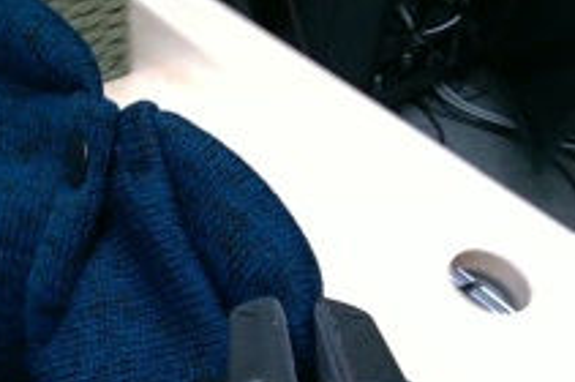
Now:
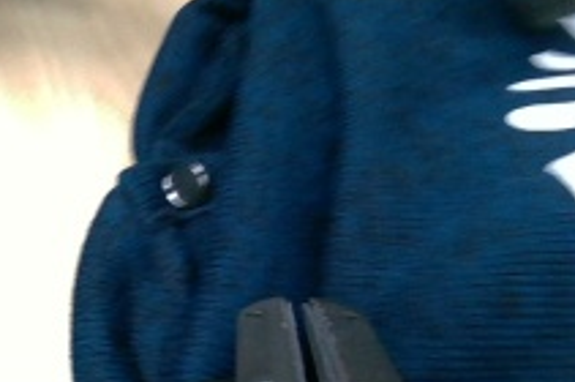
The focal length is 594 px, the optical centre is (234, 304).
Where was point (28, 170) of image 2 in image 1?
out of view
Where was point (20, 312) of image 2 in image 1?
out of view
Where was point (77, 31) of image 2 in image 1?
out of view
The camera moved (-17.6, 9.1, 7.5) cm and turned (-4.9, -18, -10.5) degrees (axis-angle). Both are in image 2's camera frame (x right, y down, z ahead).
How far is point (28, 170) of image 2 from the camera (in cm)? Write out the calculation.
In image 1: out of view, so can't triangulate
Depth ≈ 20.7 cm
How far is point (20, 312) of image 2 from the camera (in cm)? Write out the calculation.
In image 1: out of view, so can't triangulate
Depth ≈ 17.7 cm
